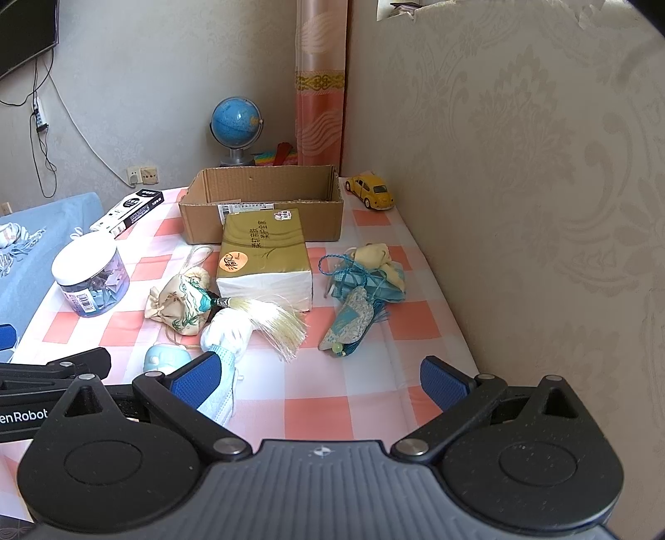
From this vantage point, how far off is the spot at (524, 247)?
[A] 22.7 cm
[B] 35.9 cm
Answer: A
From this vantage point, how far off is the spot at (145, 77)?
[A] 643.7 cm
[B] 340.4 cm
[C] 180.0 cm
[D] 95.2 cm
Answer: D
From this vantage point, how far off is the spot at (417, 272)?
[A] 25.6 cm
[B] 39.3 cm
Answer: B
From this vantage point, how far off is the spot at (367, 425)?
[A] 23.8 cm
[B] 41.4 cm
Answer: A
